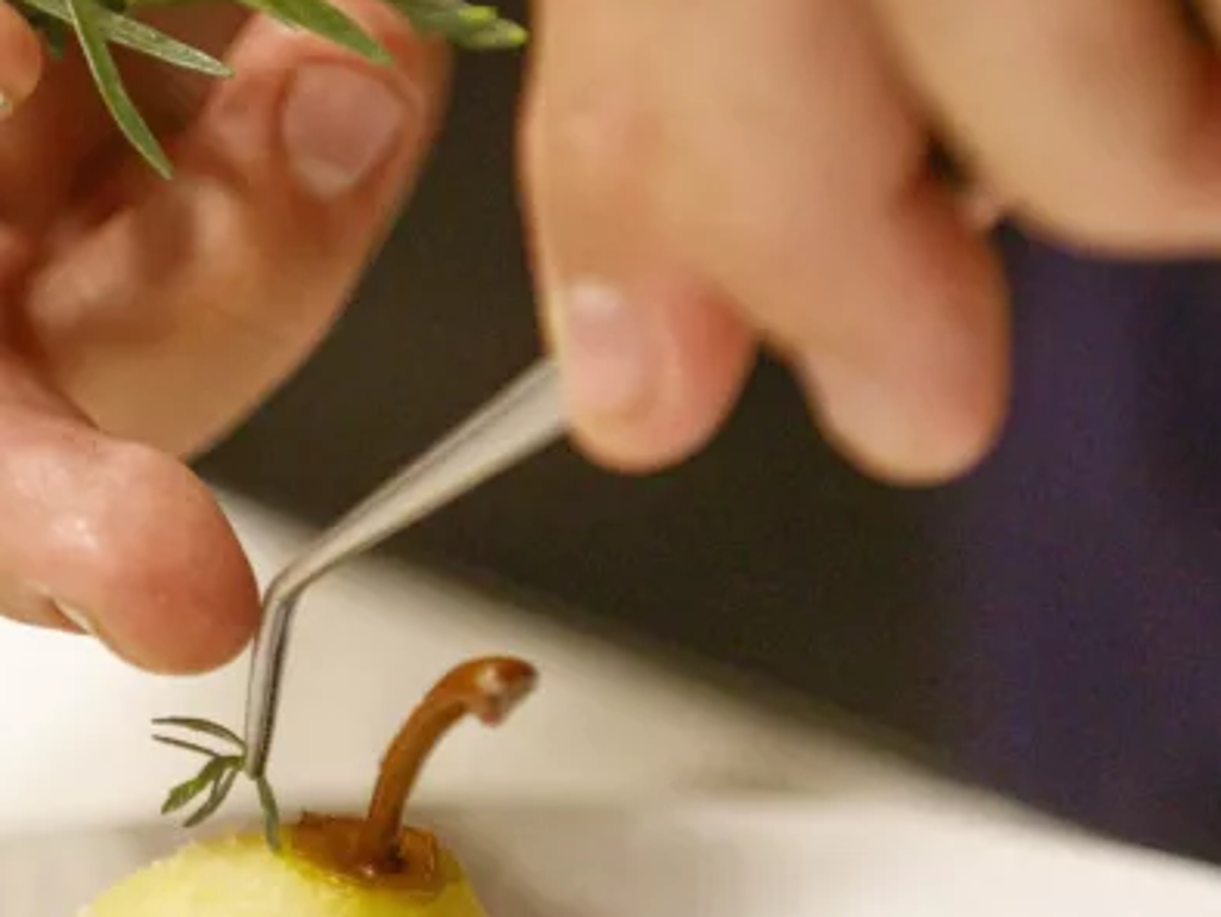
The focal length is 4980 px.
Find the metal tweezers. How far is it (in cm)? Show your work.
Location: (398, 512)
Edges: (249, 769), (553, 364)
Span in pixels = sqrt((553 - 249)^2 + (769 - 364)^2) = 506 px
True span: about 4.2 cm
Distance = focal length * true span / span in pixels = 4980 * 4.2 / 506 = 41.3 cm
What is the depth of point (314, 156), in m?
0.539
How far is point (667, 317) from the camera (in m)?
0.381
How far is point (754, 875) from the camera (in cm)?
50.8
